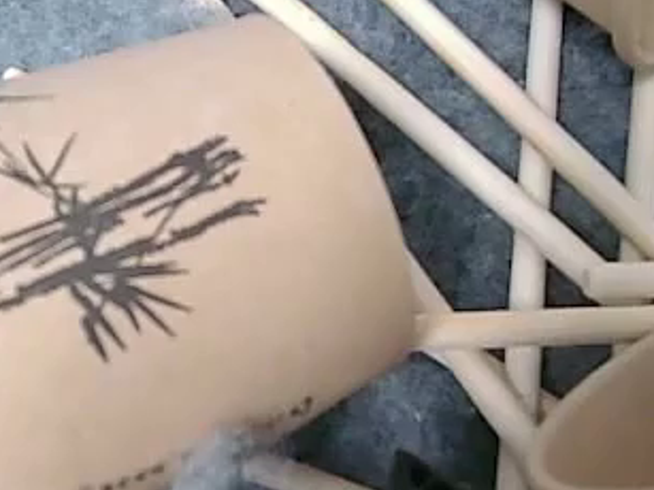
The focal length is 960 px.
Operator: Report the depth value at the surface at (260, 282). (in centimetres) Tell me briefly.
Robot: I'd estimate 11.4 cm.
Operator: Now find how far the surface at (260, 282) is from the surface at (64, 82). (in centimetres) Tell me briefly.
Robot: 3.5 cm or so.
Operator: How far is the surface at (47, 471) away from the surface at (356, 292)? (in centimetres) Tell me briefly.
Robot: That's roughly 4.3 cm.
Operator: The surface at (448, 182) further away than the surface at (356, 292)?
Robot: yep
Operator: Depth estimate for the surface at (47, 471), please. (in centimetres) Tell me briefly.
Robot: It's 10.5 cm away.
